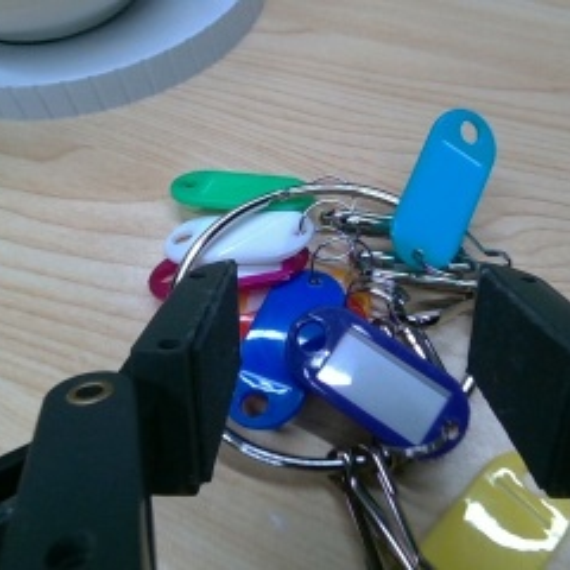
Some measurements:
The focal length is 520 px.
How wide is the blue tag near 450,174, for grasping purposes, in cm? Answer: 1.9 cm.
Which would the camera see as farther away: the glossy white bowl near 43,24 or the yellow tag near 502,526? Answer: The glossy white bowl.
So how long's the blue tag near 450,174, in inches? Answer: 1.9 in.
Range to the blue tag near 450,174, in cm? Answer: 14.2 cm.
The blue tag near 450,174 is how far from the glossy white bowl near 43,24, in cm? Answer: 15.7 cm.
